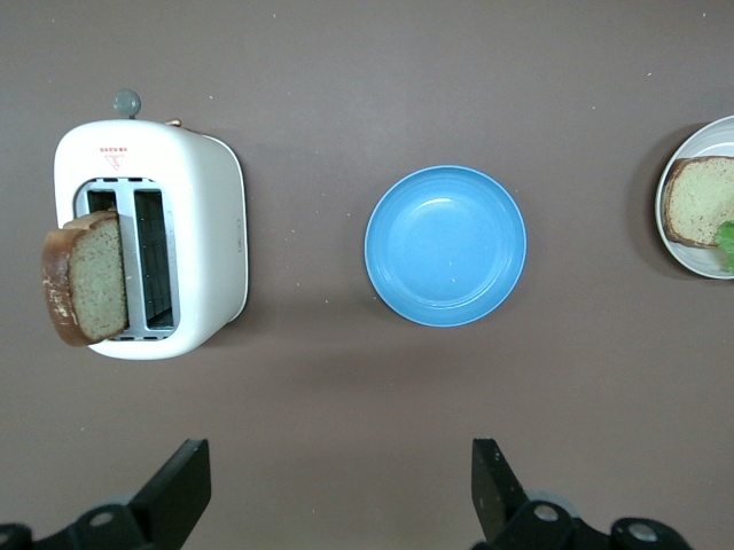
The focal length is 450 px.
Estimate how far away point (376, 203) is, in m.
0.553
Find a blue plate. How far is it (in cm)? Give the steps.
Pixel: (444, 241)
Endpoints: (365, 246), (525, 246)
Apparent size = 525 − 365 = 160 px
Physical size ≈ 19.7 cm
Depth = focal length × physical size / apparent size = 450 × 19.7 / 160 = 55.4 cm
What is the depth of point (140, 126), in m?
0.382
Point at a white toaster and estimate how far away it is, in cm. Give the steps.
Pixel: (172, 182)
Endpoints: (145, 120), (159, 358)
Apparent size = √((159 − 145)² + (358 − 120)²) = 238 px
Physical size ≈ 21.6 cm
Depth = focal length × physical size / apparent size = 450 × 21.6 / 238 = 40.8 cm
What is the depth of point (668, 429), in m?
0.613
